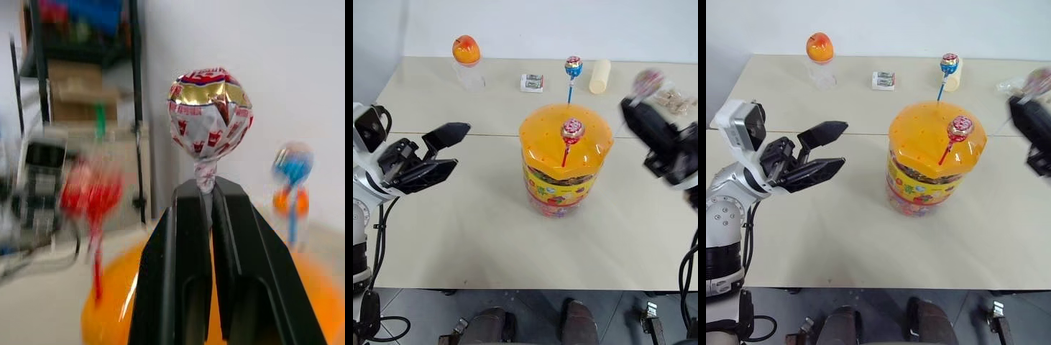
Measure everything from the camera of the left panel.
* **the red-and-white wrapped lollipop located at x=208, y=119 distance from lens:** 82 millimetres.
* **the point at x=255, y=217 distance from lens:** 70 millimetres.
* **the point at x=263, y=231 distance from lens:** 66 millimetres.
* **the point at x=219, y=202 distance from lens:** 77 millimetres.
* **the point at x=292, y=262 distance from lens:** 62 millimetres.
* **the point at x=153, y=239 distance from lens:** 69 millimetres.
